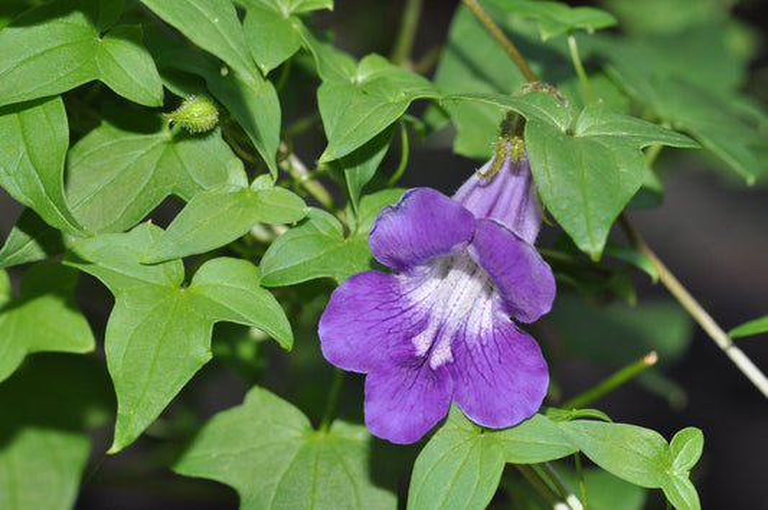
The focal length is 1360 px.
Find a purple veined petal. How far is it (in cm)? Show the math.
Pixel: (497, 372)
Opposite edges: (486, 304), (507, 425)
Apparent size = √((507 − 486)² + (425 − 304)²) = 123 px
Real size ≈ 1.9 cm
Depth = focal length × real size ÷ apparent size = 1360 × 1.9 ÷ 123 = 21.0 cm
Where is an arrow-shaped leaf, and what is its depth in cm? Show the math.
Pixel: (167, 319)
Opposite edges: (113, 451), (211, 261)
Apparent size = √((211 − 113)² + (451 − 261)²) = 214 px
Real size ≈ 3.3 cm
Depth = focal length × real size ÷ apparent size = 1360 × 3.3 ÷ 214 = 21.0 cm
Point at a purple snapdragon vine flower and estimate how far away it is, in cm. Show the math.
Pixel: (447, 309)
Opposite edges: (395, 441), (507, 144)
Apparent size = √((507 − 395)² + (441 − 144)²) = 317 px
Real size ≈ 4.9 cm
Depth = focal length × real size ÷ apparent size = 1360 × 4.9 ÷ 317 = 21.0 cm
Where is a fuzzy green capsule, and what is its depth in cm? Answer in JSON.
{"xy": [196, 114], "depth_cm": 21.7}
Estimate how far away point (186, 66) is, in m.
0.22
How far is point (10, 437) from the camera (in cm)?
26.3
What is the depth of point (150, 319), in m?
0.21
